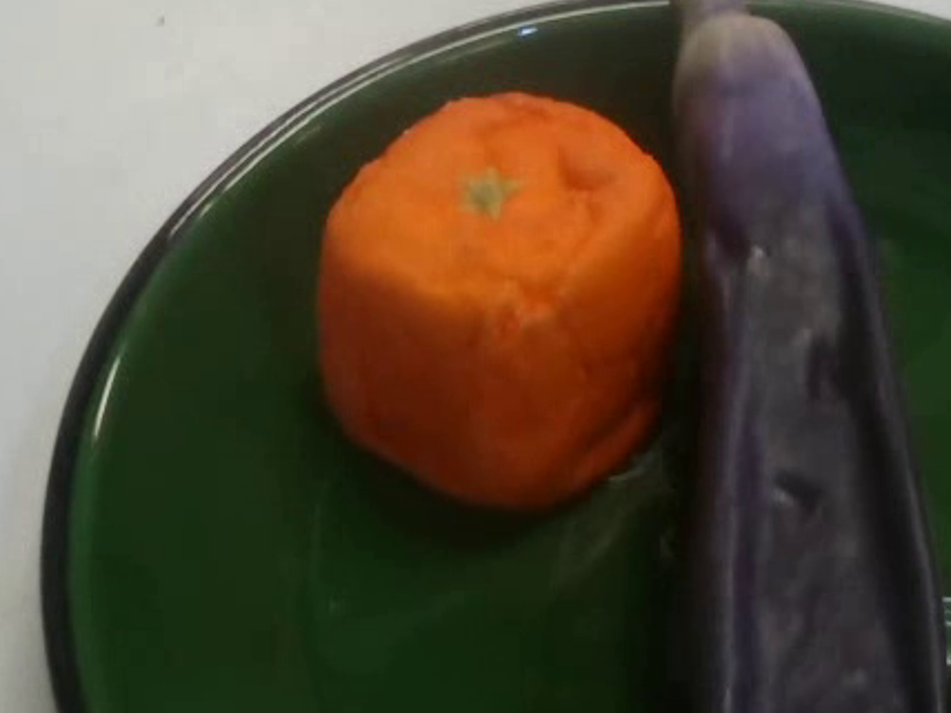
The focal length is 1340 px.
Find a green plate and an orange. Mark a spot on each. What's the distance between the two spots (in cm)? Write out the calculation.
Green plate: pixel (289, 656), depth ≈ 22.7 cm
Orange: pixel (496, 289), depth ≈ 21.0 cm
Gap in the image plane ≈ 6.9 cm
Depth gap = 22.7 - 21.0 = 1.7 cm
Straight-line distance = √(gap in the image plane² + depth gap²) = √(6.9² + 1.7²) = 7.1 cm
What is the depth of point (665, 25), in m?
0.267
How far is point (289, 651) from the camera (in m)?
0.227
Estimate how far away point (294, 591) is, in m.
0.233
